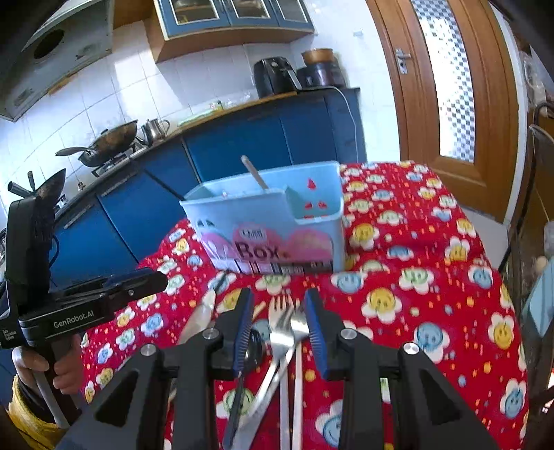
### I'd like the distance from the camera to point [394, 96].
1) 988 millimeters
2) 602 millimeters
1) 988 millimeters

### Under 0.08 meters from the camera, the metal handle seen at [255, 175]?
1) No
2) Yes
1) No

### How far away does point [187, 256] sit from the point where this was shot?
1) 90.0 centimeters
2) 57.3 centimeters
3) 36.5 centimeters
3) 36.5 centimeters

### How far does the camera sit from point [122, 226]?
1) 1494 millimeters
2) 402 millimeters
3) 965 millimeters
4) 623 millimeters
4) 623 millimeters

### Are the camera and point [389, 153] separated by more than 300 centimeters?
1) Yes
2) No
2) No

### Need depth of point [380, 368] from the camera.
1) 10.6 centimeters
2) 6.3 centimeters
2) 6.3 centimeters

